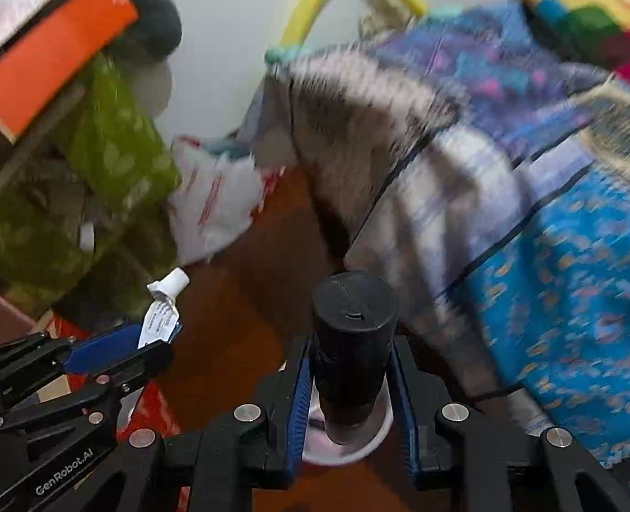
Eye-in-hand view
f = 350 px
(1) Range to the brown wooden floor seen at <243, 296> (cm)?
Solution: About 81.5 cm.
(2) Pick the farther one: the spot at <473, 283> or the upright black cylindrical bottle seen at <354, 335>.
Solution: The spot at <473, 283>.
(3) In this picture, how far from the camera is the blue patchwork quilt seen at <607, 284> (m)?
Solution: About 0.209 m.
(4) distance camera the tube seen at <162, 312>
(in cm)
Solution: About 19.5 cm.
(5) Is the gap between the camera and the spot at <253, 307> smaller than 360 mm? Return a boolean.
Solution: False
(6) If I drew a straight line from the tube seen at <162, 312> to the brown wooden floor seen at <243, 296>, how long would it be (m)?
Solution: About 0.627 m.
